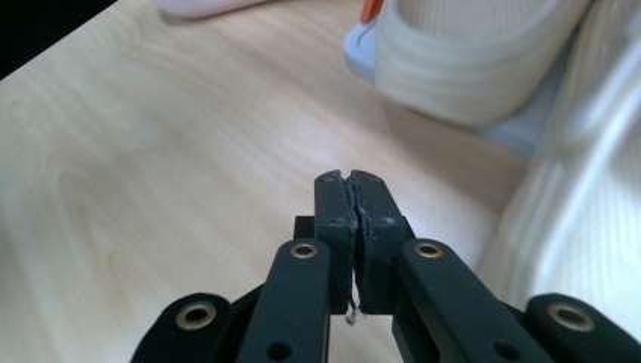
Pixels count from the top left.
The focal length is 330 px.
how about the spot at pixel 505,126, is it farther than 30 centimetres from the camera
Nope.
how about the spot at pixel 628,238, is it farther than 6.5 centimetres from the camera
Yep.
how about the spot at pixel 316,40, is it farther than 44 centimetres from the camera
Nope.
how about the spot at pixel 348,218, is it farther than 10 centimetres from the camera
Nope.
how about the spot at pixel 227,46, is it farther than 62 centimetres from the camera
Nope.
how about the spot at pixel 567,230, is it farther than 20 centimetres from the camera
Nope.
